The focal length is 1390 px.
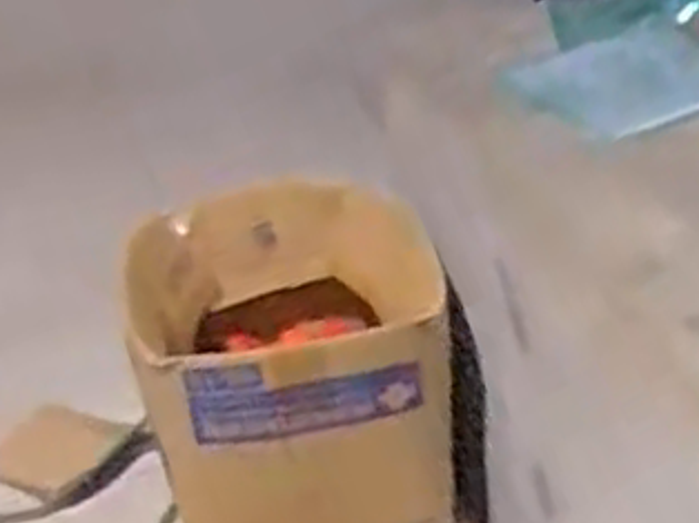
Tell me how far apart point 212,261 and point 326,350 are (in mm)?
381

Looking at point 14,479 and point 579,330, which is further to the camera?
point 14,479

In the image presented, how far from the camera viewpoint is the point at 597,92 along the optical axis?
1399 mm

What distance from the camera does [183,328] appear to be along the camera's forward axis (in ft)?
5.788

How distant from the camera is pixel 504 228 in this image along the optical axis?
1.324m

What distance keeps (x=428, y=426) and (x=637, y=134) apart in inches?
14.01

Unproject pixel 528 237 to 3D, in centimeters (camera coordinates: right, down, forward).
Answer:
(16.9, -2.3, 131.6)

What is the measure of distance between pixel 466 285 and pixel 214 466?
0.310 meters

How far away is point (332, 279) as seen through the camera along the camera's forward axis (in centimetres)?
172.8

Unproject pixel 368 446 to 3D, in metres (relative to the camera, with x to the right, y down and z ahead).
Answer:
(0.019, 0.186, 1.401)

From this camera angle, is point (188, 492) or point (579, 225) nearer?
point (579, 225)

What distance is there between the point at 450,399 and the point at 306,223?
1.158ft

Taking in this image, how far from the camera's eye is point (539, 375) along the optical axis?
1.346 m

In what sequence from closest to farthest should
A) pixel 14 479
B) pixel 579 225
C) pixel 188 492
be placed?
pixel 579 225 → pixel 188 492 → pixel 14 479

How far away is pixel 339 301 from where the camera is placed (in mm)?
1763

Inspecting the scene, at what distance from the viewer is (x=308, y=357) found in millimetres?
1334

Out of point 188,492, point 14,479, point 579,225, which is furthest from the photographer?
point 14,479

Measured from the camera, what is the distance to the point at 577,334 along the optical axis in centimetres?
131.0

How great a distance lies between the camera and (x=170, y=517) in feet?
5.152

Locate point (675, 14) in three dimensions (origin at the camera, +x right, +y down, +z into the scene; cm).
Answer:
(34.2, -25.9, 146.0)

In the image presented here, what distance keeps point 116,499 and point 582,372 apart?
603 mm

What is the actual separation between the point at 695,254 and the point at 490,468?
0.299 meters
